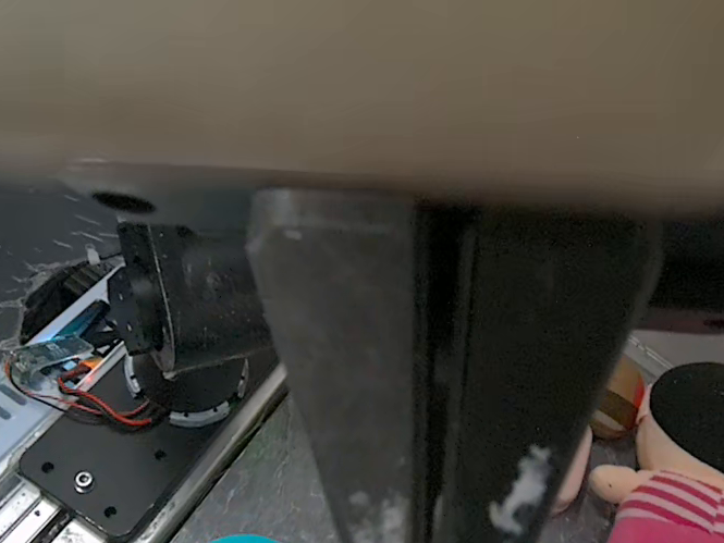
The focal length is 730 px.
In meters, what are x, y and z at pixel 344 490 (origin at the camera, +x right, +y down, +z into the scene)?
(-0.002, 0.024, 0.083)

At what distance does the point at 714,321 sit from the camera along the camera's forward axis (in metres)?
0.126

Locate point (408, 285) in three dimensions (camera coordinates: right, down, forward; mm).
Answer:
(5, 2, 81)

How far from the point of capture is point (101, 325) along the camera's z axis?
0.452 metres

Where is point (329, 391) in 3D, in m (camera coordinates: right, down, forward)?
(-0.004, 0.013, 0.083)

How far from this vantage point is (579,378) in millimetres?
79

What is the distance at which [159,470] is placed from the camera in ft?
1.359

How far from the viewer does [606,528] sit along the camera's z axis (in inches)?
18.46

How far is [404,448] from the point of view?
8.2cm

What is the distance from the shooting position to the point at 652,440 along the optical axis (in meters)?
0.475

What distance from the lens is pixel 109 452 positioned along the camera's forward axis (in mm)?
413

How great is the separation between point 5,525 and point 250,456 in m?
0.130

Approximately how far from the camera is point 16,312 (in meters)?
0.459
